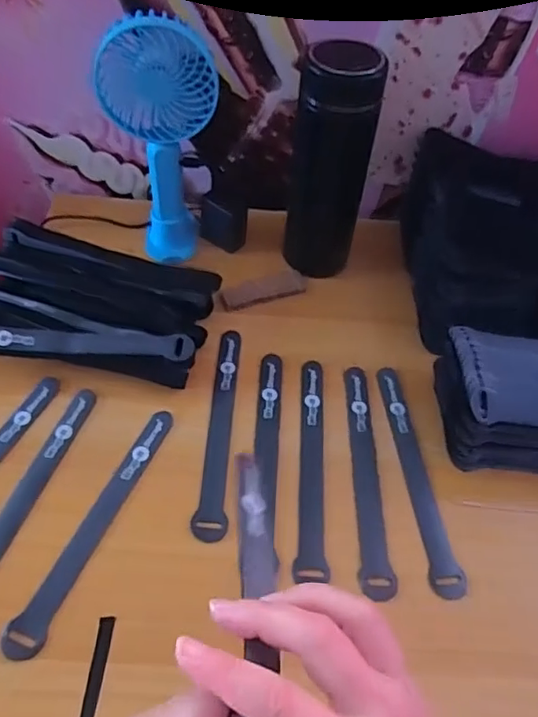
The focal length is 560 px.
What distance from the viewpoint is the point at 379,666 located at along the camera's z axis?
0.766 feet

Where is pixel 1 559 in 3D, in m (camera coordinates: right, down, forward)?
(-0.189, 0.142, 0.399)

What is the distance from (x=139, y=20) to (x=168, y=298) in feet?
0.769

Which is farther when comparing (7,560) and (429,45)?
(429,45)

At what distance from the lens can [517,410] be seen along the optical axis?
1.367 ft

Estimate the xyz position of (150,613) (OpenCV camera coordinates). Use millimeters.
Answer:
(-80, 173, 382)

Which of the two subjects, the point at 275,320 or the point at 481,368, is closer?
the point at 481,368

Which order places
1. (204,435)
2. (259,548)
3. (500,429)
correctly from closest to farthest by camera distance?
(259,548) < (500,429) < (204,435)

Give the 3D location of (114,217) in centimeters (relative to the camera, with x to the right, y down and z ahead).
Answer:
(-18.3, -16.7, 66.7)

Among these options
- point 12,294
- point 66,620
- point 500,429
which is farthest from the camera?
point 12,294

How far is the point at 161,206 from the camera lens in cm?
59.0

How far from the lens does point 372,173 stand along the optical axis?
0.668 m

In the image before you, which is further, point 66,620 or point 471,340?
point 471,340

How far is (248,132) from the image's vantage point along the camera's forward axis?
0.632 metres

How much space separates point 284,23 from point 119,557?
0.510 meters

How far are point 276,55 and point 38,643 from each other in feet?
1.828

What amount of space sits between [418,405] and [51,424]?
1.038 feet

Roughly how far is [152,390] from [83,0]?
1.259 ft

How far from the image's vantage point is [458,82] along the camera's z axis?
0.593m

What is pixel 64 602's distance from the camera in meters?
0.383

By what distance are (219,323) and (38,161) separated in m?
0.327

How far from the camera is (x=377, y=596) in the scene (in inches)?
15.75

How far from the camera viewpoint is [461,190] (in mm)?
520
